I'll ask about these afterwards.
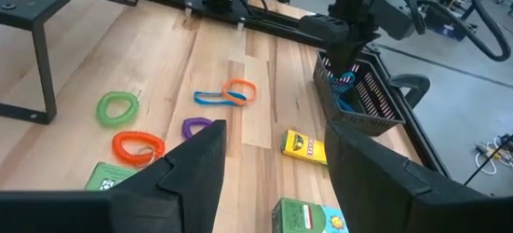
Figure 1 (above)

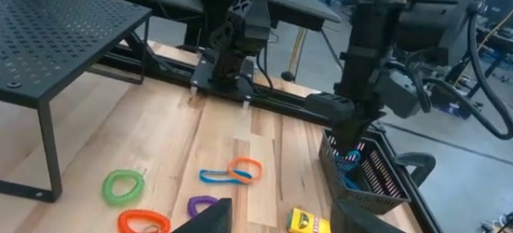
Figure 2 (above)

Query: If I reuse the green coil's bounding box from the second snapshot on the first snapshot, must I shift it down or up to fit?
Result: up
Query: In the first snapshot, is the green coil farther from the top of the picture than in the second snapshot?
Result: no
